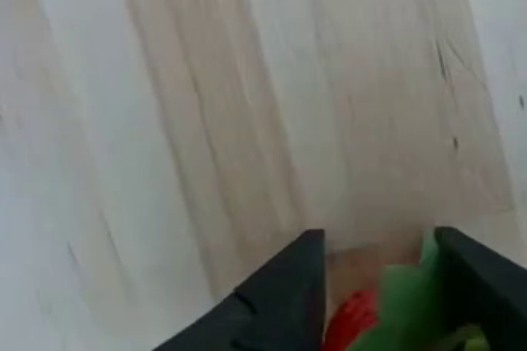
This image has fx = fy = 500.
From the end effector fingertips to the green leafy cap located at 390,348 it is 24 millimeters.
